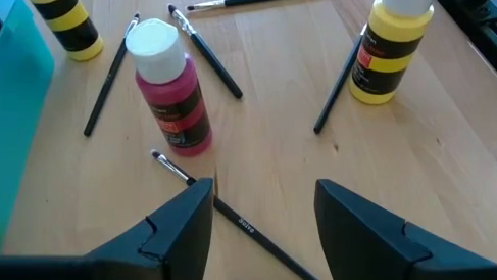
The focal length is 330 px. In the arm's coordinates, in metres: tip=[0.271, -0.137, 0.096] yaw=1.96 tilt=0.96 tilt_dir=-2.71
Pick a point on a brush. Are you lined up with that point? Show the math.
Brush: at (240, 223)
Where the gripper would land if lowered vertically: (262, 268)
Offset right in the picture ≈ -0.013 m
Offset up in the picture ≈ 0.026 m
Picture right, in the arm's axes = (cos(yaw), sin(yaw)) = (cos(1.96), sin(1.96)) = (-0.379, 0.925)
Picture up, in the arm's axes = (-sin(yaw), cos(yaw)) = (-0.925, -0.379)
Move = offset right × picture right + offset up × picture up = -0.013 × (-0.379, 0.925) + 0.026 × (-0.925, -0.379) = (-0.019, -0.022) m
Goal = tip + move = (0.271, -0.137) + (-0.019, -0.022) = (0.252, -0.159) m
Distance to move = √((-0.019)² + (-0.022)²) = 0.029 m
Lined up (within 0.02 m)? 0.029 ≥ 0.02, so no
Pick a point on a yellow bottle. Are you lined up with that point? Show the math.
Yellow bottle: at (393, 31)
Where the gripper would land if lowered vertically: (262, 268)
Offset right in the picture ≈ 0.081 m
Offset up in the picture ≈ 0.111 m
Picture right, in the arm's axes = (cos(yaw), sin(yaw)) = (cos(1.96), sin(1.96)) = (-0.379, 0.925)
Picture up, in the arm's axes = (-sin(yaw), cos(yaw)) = (-0.925, -0.379)
Move = offset right × picture right + offset up × picture up = 0.081 × (-0.379, 0.925) + 0.111 × (-0.925, -0.379) = (-0.133, 0.033) m
Goal = tip + move = (0.271, -0.137) + (-0.133, 0.033) = (0.138, -0.104) m
Distance to move = √((-0.133)² + 0.033²) = 0.137 m
Lined up (within 0.02 m)? 0.137 ≥ 0.02, so no
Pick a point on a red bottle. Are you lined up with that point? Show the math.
Red bottle: at (170, 91)
Where the gripper would land if lowered vertically: (262, 268)
Offset right in the picture ≈ -0.046 m
Offset up in the picture ≈ 0.074 m
Picture right, in the arm's axes = (cos(yaw), sin(yaw)) = (cos(1.96), sin(1.96)) = (-0.379, 0.925)
Picture up, in the arm's axes = (-sin(yaw), cos(yaw)) = (-0.925, -0.379)
Move = offset right × picture right + offset up × picture up = -0.046 × (-0.379, 0.925) + 0.074 × (-0.925, -0.379) = (-0.051, -0.071) m
Goal = tip + move = (0.271, -0.137) + (-0.051, -0.071) = (0.220, -0.208) m
Distance to move = √((-0.051)² + (-0.071)²) = 0.087 m
Lined up (within 0.02 m)? 0.087 ≥ 0.02, so no
